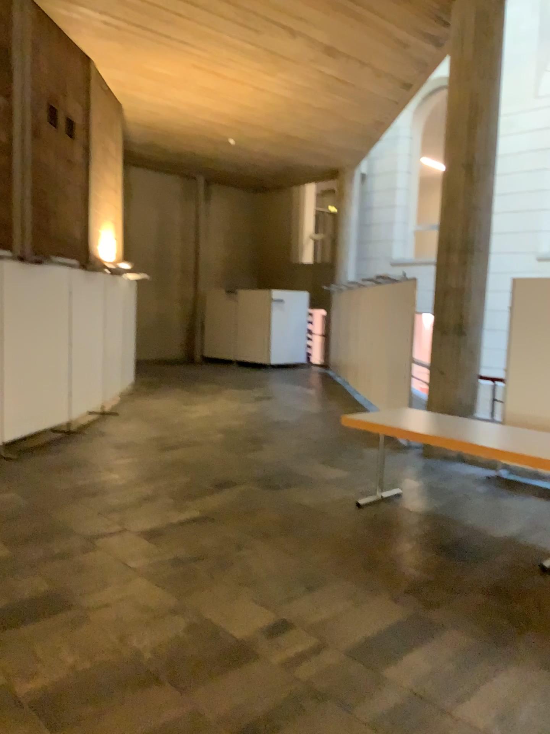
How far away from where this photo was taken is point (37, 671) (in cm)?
261

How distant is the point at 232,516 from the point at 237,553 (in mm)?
652

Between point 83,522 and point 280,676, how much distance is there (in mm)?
2190

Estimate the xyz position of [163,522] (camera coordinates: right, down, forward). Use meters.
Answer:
(-0.79, 1.17, 4.38)

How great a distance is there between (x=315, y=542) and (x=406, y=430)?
1.10m

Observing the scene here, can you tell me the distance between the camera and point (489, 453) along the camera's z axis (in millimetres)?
4043

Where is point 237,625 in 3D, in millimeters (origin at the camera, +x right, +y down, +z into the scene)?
(-180, 1325, 3041)

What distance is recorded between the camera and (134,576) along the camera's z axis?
354 cm

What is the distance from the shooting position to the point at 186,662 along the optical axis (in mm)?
2713

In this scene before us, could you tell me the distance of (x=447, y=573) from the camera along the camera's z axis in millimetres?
3744

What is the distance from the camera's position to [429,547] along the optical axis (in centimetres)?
414

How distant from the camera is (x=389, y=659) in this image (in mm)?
2801

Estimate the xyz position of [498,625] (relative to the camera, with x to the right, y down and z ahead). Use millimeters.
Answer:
(1161, 1375, 3154)

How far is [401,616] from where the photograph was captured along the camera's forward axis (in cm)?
320

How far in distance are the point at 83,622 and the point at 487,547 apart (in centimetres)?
268

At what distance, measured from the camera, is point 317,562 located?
382 centimetres
